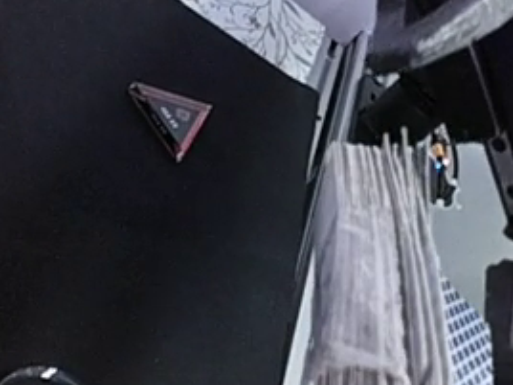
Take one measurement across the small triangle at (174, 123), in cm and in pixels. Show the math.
Real size ≈ 4.9 cm
Opposite edges: (136, 104), (196, 134)
Apparent size = √((196 - 136)² + (134 - 104)²) = 67 px
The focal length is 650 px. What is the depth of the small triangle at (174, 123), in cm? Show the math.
Depth = focal length × real size / apparent size = 650 × 4.9 / 67 = 47.5 cm
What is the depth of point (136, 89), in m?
0.45
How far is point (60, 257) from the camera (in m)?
0.33
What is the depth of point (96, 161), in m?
0.39
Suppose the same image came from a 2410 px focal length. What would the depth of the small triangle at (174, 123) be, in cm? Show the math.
Depth = focal length × real size / apparent size = 2410 × 4.9 / 67 = 176.3 cm
